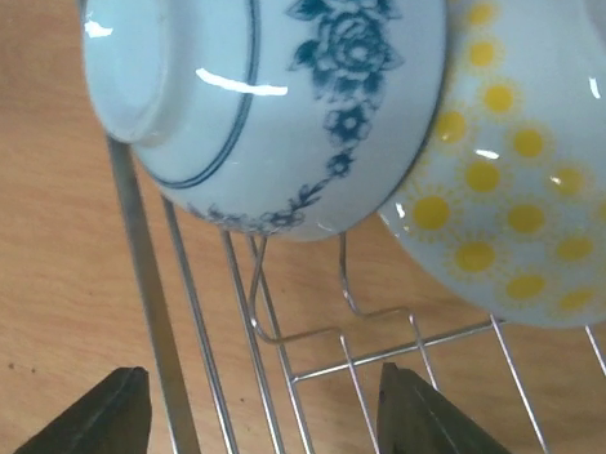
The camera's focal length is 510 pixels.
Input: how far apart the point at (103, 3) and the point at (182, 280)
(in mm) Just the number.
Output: 161
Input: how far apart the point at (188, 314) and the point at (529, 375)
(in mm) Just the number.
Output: 160
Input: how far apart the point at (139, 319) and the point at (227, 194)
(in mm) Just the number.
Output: 162
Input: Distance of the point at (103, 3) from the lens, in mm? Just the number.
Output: 125
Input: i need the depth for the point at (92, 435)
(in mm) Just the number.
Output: 65
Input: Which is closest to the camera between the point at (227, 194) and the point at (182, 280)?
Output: point at (227, 194)
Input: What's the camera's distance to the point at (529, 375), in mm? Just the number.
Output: 225
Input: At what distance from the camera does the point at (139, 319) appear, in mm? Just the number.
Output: 265
